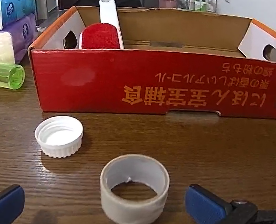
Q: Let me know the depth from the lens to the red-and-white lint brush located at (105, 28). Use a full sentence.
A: The red-and-white lint brush located at (105, 28) has a depth from the camera of 31.7 cm.
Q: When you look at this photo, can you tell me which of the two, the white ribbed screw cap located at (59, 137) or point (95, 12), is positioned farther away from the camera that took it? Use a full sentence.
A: Ranking the white ribbed screw cap located at (59, 137) and point (95, 12) by depth, the farther comes out as point (95, 12).
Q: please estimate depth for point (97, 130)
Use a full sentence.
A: Relative to the camera, point (97, 130) sits at a depth of 23.4 cm.
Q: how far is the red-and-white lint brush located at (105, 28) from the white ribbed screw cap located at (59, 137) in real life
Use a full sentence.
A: In the real scene, the white ribbed screw cap located at (59, 137) and the red-and-white lint brush located at (105, 28) are separated by 17.3 cm, point to point.
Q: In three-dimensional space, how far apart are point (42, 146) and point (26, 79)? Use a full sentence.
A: As the crow flies, point (42, 146) to point (26, 79) is 15.7 cm.
